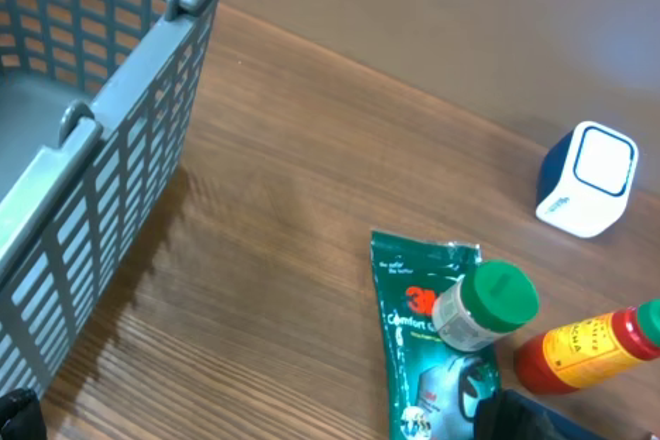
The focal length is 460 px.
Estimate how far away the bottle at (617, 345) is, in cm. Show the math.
Actual span ≈ 4.9 cm
Opposite edges: (607, 313), (626, 369)
Span in the image = √((626 − 607)² + (369 − 313)²) = 59 px
Depth = focal length × actual span ÷ span in the image = 460 × 4.9 ÷ 59 = 38.2 cm
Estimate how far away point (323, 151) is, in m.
0.588
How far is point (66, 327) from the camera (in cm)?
32.5
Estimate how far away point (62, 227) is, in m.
0.222
